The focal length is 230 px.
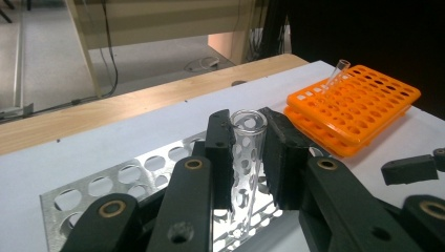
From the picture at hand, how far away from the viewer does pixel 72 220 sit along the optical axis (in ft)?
0.531

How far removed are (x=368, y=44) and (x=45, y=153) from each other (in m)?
1.221

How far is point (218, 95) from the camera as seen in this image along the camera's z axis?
0.432 m

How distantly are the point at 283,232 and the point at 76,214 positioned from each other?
19.5 centimetres

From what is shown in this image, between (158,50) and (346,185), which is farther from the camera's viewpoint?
(158,50)

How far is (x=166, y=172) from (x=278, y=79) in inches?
14.63

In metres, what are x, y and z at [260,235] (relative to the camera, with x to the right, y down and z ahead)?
(0.040, 0.115, 0.239)

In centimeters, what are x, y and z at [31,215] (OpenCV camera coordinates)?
(-19.8, 9.3, 23.4)

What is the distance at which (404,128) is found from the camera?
40.1cm

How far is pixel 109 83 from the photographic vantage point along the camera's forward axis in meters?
1.633

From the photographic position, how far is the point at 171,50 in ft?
7.148

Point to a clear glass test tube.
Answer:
(243, 162)

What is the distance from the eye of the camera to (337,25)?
113.2cm

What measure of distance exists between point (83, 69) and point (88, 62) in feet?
1.552

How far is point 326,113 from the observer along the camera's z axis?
0.340 meters

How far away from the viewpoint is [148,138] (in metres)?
0.332

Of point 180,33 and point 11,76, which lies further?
point 11,76

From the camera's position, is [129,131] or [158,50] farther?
[158,50]
